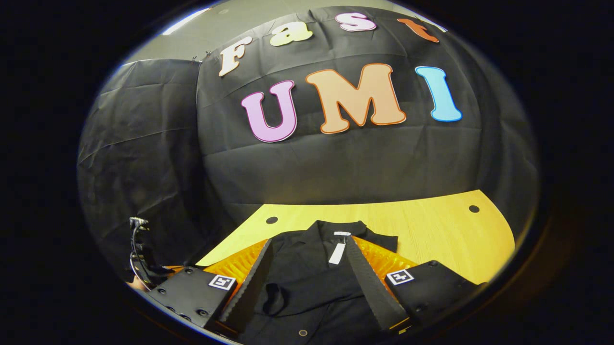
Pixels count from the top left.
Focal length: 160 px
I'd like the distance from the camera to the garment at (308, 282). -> Approx. 29.7 centimetres
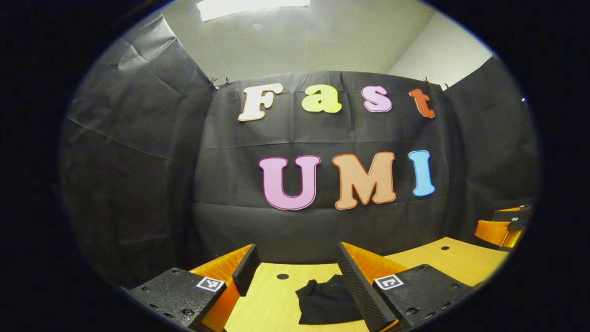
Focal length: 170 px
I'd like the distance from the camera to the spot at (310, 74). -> Approx. 91.1 centimetres
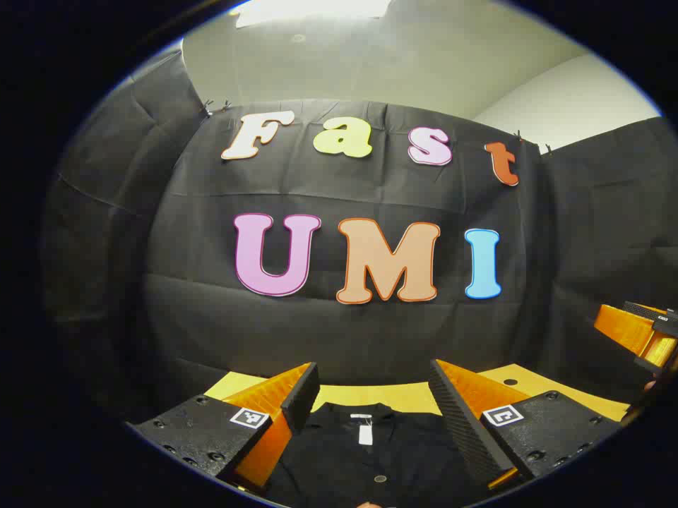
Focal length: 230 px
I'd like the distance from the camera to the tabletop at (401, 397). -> Approx. 51.5 centimetres
